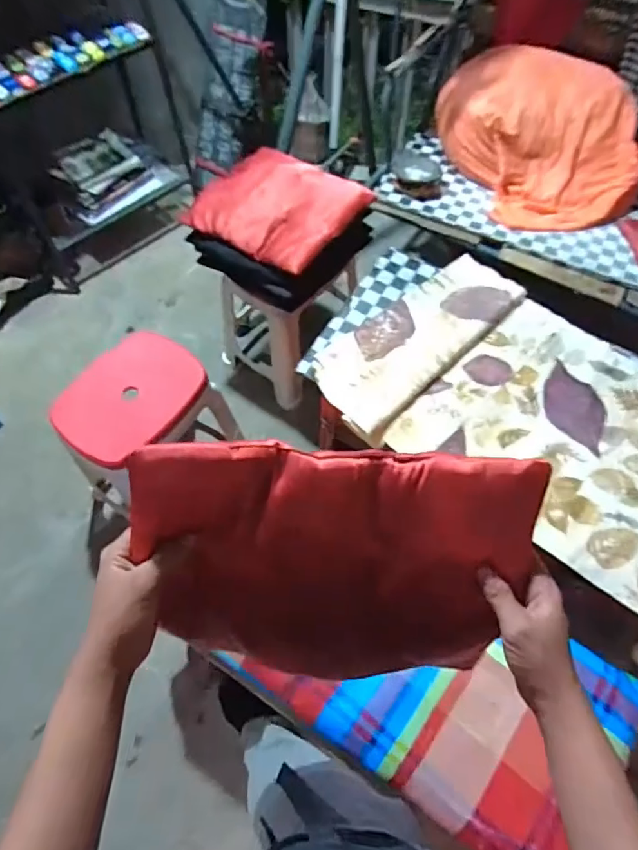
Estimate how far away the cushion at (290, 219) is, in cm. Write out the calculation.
Endpoints: (183, 220), (373, 194)
Real span ≈ 45.9 cm
Span in the image = √((373 − 183)² + (220 − 194)²) = 192 px
Focal length ≈ 520 px
Distance from the camera = focal length × real span ÷ span in the image = 520 × 45.9 ÷ 192 = 124.3 cm
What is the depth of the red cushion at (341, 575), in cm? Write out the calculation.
Endpoints: (128, 543), (534, 572)
Real span ≈ 36.8 cm
Span in the image = √((534 − 128)² + (572 − 543)²) = 407 px
Distance from the camera = focal length × real span ÷ span in the image = 520 × 36.8 ÷ 407 = 47.0 cm
